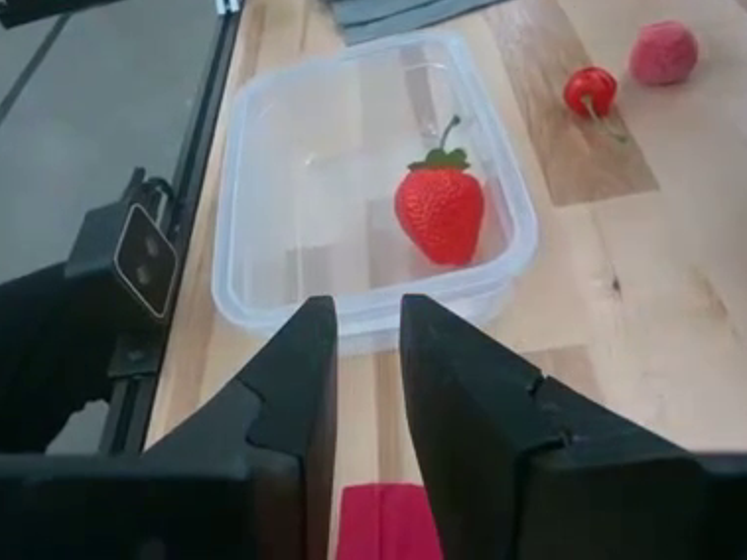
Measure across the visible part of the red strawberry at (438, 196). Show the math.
Physical span ≈ 3.8 cm
Edges: (394, 212), (480, 183)
Span in pixels = √((480 - 394)² + (212 - 183)²) = 91 px
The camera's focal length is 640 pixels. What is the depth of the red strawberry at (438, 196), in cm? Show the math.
Depth = focal length · physical span / span in pixels = 640 · 3.8 / 91 = 26.7 cm
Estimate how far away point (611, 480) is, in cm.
4.5
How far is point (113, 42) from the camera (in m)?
2.815
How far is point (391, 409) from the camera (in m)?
0.245
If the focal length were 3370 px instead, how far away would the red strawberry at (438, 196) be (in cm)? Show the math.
Depth = focal length · physical span / span in pixels = 3370 · 3.8 / 91 = 140.7 cm
